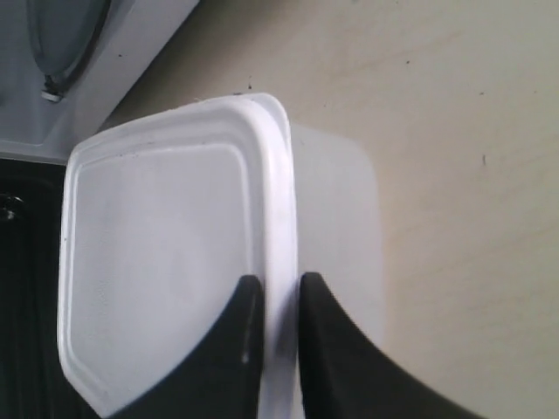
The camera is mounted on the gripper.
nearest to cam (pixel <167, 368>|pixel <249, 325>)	Pixel <249, 325>
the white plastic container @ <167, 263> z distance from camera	16.9 cm
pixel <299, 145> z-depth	20.5 cm
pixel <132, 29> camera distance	26.2 cm
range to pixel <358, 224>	17.8 cm
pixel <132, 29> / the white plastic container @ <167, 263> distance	16.3 cm
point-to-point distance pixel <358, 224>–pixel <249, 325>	9.8 cm
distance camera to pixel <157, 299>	17.3 cm
